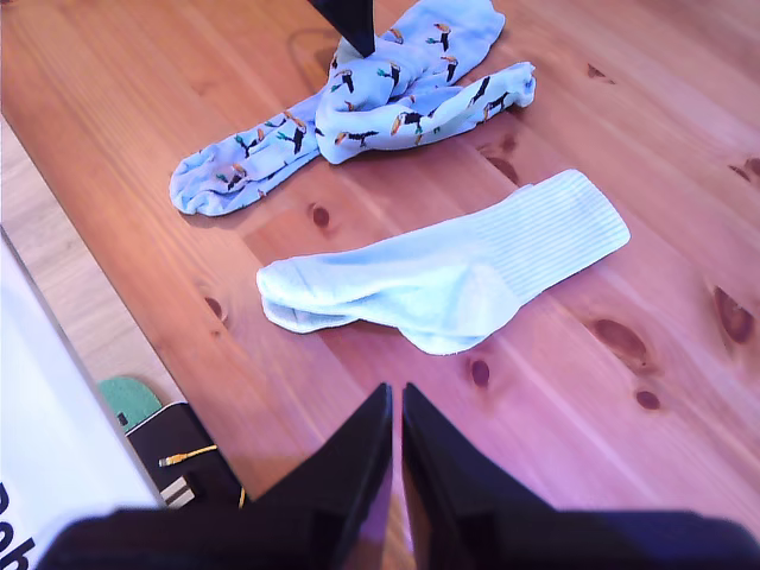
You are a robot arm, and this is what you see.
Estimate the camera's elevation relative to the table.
The camera is at 323 millimetres.
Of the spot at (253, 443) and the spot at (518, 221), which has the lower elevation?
It's the spot at (253, 443).
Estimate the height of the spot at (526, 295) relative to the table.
It's 15 millimetres up.
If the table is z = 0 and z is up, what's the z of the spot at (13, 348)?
It's 15 millimetres up.
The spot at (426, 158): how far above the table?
It's 0 millimetres up.
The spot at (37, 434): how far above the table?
Its height is 17 millimetres.
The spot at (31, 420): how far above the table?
Its height is 17 millimetres.
